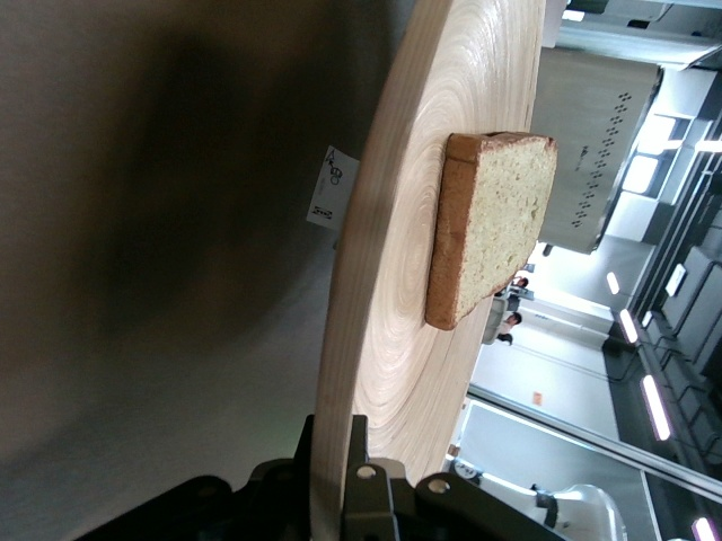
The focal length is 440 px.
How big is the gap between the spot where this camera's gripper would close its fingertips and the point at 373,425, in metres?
0.02

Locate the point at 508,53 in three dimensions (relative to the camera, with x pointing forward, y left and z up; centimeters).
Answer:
(20.2, -6.7, 10.3)

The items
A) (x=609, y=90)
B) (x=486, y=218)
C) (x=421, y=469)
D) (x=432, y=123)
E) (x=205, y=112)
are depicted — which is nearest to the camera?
(x=205, y=112)

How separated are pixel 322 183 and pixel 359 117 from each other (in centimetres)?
4.3

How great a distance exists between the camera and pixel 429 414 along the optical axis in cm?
25.7

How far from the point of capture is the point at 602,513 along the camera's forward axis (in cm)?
69.4

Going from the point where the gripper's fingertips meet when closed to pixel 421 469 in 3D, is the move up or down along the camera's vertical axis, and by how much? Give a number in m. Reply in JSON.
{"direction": "down", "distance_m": 0.059}

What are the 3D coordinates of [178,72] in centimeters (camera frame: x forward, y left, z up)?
(11.0, 4.7, 5.1)

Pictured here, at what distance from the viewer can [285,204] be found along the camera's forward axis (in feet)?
0.58

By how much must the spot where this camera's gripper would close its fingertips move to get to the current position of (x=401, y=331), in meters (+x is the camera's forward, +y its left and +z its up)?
(0.019, -0.026, 0.039)

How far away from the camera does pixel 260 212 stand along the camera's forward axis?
16.2 cm

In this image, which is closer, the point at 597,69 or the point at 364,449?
the point at 364,449

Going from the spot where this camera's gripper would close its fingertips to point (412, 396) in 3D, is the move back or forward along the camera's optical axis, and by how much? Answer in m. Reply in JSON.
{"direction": "forward", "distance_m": 0.057}

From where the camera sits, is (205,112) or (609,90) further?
(609,90)

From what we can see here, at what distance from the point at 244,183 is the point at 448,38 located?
0.08 meters

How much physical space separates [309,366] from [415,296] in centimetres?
10.1

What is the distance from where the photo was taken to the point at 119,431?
130 millimetres

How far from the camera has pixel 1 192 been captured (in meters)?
0.08

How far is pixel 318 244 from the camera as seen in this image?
8.58 inches

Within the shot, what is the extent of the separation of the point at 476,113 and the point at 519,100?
0.259ft

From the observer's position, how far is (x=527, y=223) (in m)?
0.24

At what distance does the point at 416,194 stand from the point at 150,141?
0.09 meters

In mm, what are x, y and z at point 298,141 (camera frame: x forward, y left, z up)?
(171, 26, 52)

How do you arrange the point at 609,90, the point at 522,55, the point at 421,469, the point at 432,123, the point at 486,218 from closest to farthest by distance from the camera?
the point at 432,123 → the point at 486,218 → the point at 522,55 → the point at 421,469 → the point at 609,90

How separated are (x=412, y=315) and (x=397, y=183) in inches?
4.17

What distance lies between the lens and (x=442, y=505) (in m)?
0.10

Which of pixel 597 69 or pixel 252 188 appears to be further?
pixel 597 69
